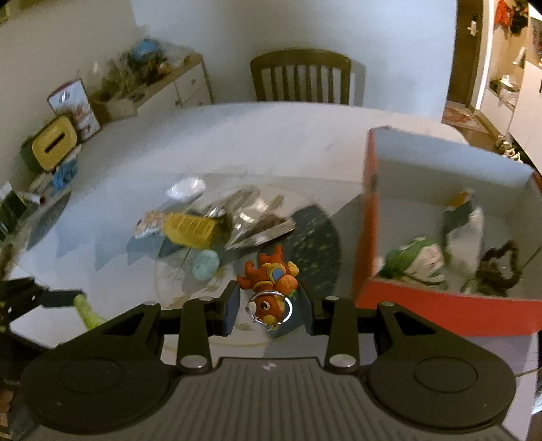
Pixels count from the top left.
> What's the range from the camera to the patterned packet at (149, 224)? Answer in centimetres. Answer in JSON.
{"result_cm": 33.4}
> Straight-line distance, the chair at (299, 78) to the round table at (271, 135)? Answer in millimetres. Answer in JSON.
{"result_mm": 759}
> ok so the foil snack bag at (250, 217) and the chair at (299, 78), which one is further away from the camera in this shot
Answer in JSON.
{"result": "chair"}
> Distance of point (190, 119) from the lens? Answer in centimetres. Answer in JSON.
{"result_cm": 60.6}
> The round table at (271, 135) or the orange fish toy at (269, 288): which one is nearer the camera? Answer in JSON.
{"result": "orange fish toy"}
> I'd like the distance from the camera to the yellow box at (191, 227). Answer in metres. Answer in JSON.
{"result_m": 0.316}
